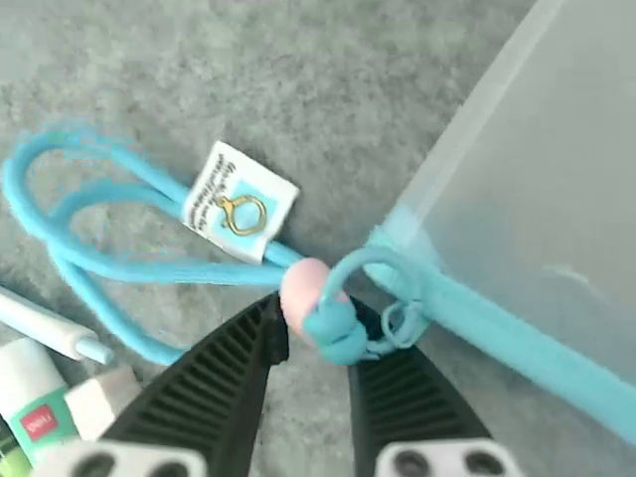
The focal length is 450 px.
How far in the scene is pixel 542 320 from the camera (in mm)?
118

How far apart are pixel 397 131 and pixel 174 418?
0.090 metres

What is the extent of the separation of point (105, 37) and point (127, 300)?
9.3 cm

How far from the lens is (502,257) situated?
12.0 cm

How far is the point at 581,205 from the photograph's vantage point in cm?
11.4

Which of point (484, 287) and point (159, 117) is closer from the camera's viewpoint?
point (484, 287)

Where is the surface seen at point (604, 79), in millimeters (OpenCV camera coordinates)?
(69, -40, 112)

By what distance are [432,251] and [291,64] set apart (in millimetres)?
70

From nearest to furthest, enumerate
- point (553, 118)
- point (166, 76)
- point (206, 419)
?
1. point (206, 419)
2. point (553, 118)
3. point (166, 76)

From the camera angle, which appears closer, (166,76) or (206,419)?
(206,419)

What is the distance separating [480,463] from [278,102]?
0.109 m

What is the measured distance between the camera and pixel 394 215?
0.411 ft

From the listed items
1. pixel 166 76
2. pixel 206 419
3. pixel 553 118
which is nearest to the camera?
pixel 206 419

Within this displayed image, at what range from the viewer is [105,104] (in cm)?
15.8

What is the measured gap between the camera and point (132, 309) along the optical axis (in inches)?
6.12

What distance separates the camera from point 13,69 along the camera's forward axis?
0.174 m

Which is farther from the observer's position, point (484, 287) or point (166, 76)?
point (166, 76)

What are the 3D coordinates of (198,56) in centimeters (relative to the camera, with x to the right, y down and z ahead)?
(-4.2, -6.0, 14.6)

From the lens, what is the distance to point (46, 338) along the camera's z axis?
159 mm

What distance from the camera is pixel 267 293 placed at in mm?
140

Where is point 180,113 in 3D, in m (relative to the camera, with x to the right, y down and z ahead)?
(-0.048, -0.041, 0.149)

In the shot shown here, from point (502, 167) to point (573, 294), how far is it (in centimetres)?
3.7

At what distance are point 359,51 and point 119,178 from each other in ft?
0.302
